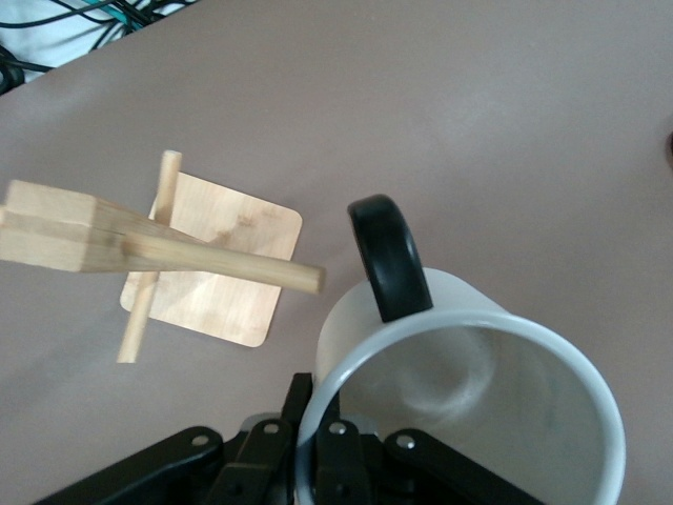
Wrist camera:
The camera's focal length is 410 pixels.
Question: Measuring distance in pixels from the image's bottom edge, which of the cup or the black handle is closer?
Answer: the cup

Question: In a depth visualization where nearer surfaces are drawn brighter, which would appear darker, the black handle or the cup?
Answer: the cup

